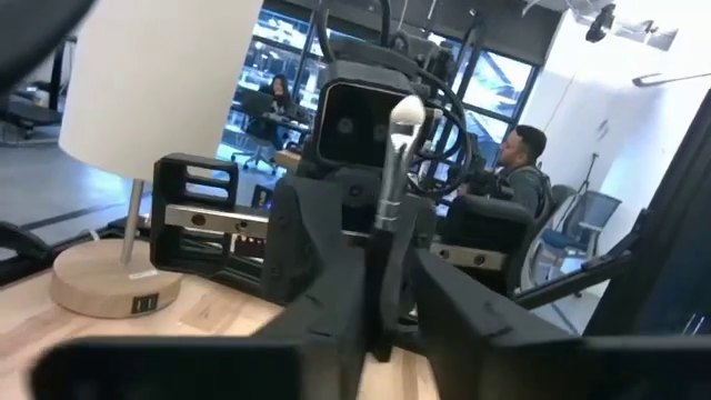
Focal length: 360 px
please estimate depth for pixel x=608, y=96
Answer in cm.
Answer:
roughly 373 centimeters
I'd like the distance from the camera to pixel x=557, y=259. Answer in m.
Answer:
roughly 3.65 meters
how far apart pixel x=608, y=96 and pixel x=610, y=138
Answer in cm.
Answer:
roughly 45 centimeters
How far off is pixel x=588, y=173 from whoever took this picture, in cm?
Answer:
roughly 381 centimeters
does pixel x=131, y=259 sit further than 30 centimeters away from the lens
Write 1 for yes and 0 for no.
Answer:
1
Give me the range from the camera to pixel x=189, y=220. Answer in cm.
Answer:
roughly 17 centimeters
